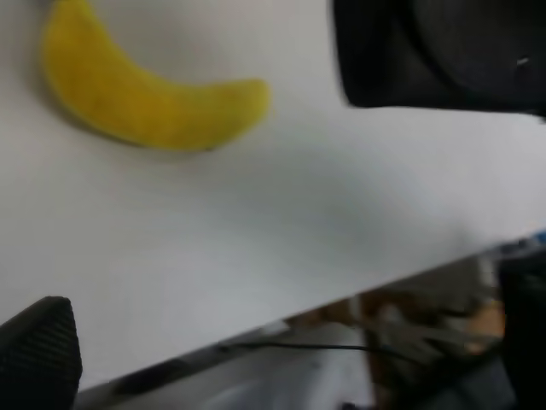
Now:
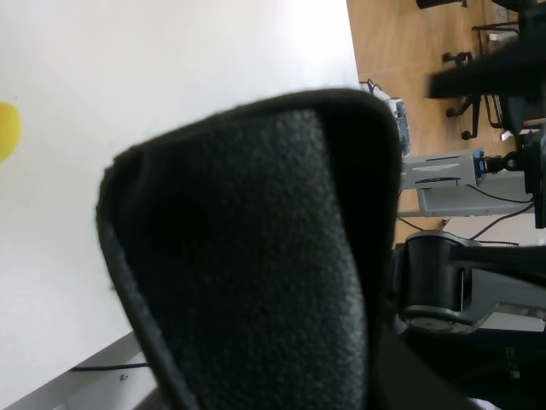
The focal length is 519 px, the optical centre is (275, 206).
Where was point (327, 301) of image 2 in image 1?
moved
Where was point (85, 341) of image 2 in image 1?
[309, 300]
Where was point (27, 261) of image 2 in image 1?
[269, 219]
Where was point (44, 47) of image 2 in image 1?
[295, 44]
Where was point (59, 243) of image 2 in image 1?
[294, 209]
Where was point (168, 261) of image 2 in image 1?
moved
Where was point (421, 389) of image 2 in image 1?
on the gripper
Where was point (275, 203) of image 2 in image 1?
moved
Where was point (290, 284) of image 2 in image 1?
moved
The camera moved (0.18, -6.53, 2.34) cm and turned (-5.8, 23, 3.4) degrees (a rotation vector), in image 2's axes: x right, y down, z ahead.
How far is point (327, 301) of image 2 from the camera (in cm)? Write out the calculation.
Match in image 1: it moved, so can't triangulate
Depth by eye ≈ 7.1 cm
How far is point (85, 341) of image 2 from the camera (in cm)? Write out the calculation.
Match in image 1: (309, 300)
Lens distortion: small
With the camera's turn undone = (309, 300) rotated by (5.8, -23, -3.4) degrees = (99, 254)
Parallax in y = 254 - 341 = -87 px
Pixels from centre = 254 - 206 = 48 px
Depth = (focal length · move down - pixels from centre · move ahead) / parallax = (519 · (-6.53) - 48 · 2.34) / (-87) = (-3389.07 - 112.32) / (-87) = -3501.39 / (-87) = 40.2 cm
